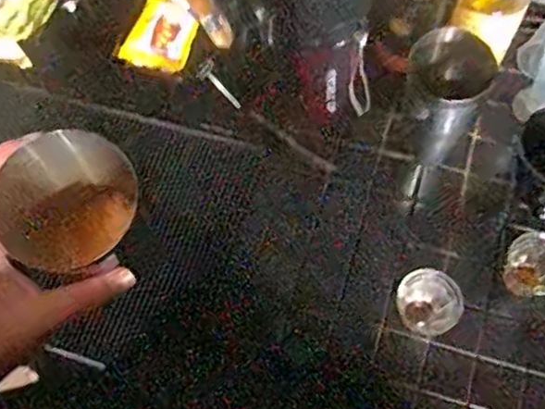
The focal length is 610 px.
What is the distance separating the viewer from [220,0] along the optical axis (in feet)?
2.27

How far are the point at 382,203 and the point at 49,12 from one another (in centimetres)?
45.0

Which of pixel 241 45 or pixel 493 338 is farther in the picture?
pixel 241 45

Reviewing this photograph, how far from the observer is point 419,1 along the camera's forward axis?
660 millimetres

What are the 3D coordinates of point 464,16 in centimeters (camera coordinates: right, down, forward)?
(20.7, -20.2, 64.6)

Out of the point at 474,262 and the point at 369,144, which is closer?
the point at 474,262

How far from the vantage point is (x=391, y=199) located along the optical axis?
0.72 m

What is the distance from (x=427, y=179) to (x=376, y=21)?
0.627 ft

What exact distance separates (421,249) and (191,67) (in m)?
0.33

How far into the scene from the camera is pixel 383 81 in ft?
2.35

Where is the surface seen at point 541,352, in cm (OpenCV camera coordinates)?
(27.9, 15.3, 61.9)

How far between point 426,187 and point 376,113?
0.11 m

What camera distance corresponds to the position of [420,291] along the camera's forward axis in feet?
2.11

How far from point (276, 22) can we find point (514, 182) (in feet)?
1.05

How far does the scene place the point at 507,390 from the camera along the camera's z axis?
613mm

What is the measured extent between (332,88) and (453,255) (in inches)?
9.09

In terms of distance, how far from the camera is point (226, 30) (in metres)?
0.67

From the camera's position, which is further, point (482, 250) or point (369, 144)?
point (369, 144)

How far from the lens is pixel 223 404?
0.58 meters

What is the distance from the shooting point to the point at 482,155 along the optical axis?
0.69 meters

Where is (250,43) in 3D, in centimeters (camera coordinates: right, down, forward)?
(-2.5, -18.5, 70.1)
